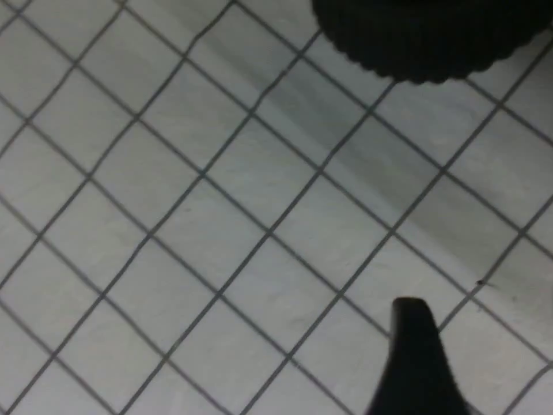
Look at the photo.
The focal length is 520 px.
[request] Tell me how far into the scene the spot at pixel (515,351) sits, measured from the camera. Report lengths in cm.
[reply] Approx. 23.5 centimeters.
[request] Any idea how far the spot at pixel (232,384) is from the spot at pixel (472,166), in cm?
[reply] Approx. 15.5 centimeters.
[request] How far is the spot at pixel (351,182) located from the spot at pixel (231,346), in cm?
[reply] Approx. 9.9 centimeters.
